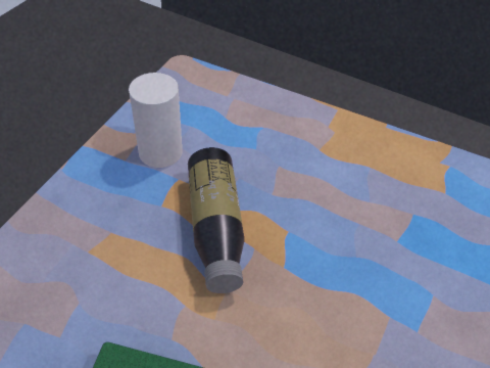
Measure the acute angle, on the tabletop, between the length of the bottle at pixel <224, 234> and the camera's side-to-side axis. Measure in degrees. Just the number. 82
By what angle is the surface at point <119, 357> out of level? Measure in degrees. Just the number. 0
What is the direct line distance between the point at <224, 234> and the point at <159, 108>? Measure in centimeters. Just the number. 13
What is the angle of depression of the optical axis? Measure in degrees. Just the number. 49
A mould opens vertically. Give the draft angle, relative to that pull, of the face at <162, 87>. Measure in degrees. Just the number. 90
